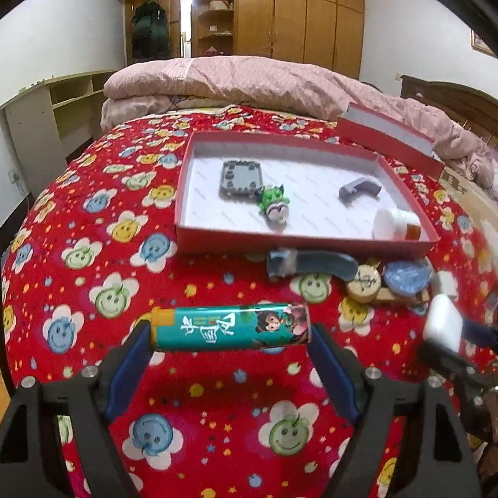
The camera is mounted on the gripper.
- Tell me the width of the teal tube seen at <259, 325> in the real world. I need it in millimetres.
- 21 millimetres
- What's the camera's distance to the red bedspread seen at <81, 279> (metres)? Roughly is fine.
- 0.17 metres
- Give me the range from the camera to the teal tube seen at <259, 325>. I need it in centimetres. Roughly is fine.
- 11 centimetres
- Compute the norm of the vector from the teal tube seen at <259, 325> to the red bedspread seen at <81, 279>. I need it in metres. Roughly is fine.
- 0.16 metres
